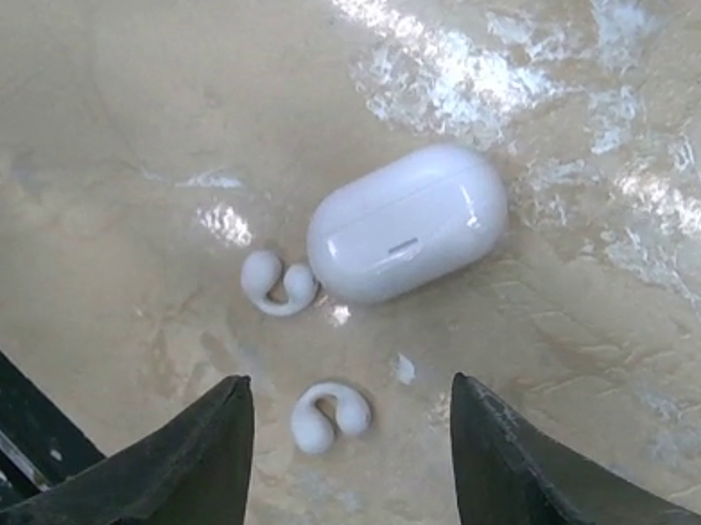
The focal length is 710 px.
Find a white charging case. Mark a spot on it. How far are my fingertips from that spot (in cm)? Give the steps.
Where the fingertips would meet: pixel (348, 391), depth ~ 14.9 cm
White charging case: pixel (418, 219), depth ~ 21.6 cm
Forward = object depth - fingertip depth = 21.6 - 14.9 = 6.7 cm
Right of the fingertips ~ 2.1 cm
Down from the fingertips ~ -4.4 cm
Straight-line distance = sqrt(forward**2 + right**2 + down**2) = sqrt(6.7**2 + 2.1**2 + (-4.4)**2) = 8.3 cm
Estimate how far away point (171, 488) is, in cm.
8.6
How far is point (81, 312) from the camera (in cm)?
28.9
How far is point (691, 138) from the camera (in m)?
0.210
